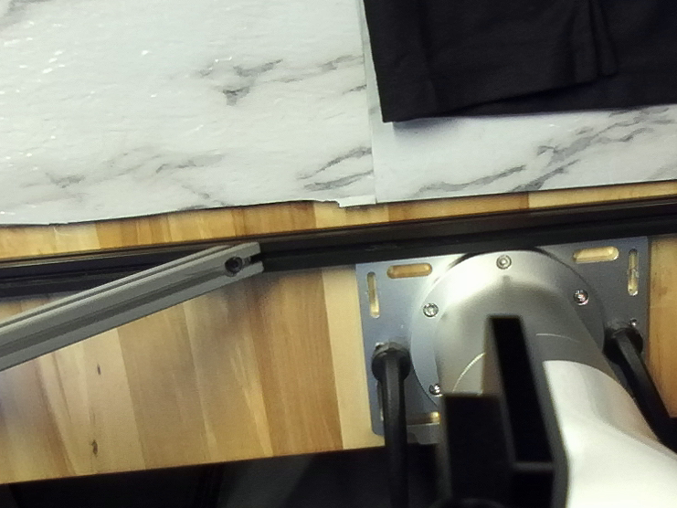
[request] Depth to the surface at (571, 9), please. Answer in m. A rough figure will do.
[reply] 0.55
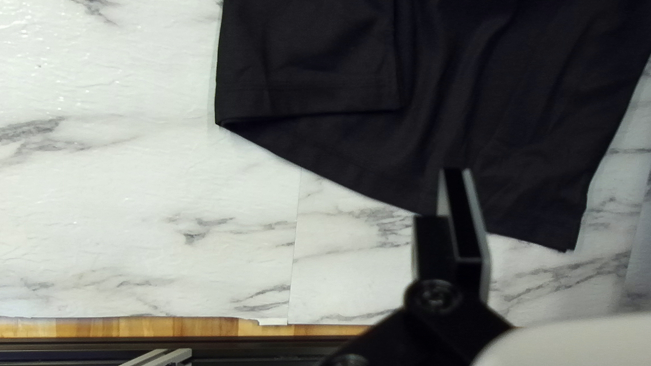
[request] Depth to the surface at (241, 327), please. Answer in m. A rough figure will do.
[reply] 0.49
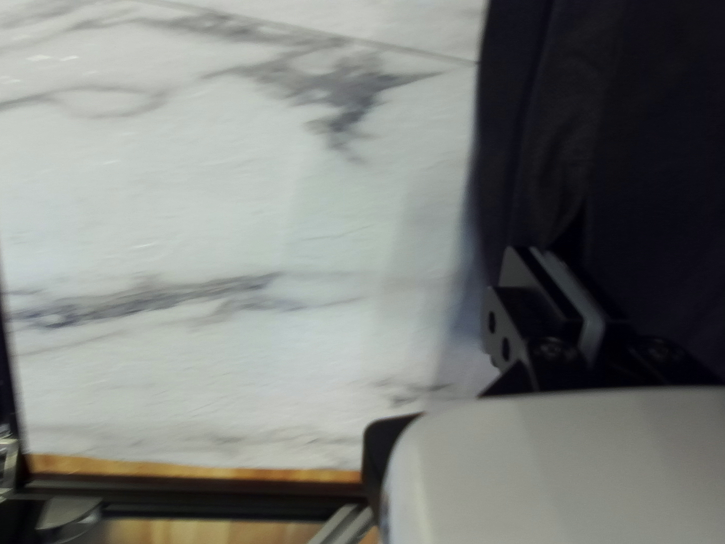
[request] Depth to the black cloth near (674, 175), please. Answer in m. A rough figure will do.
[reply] 0.29
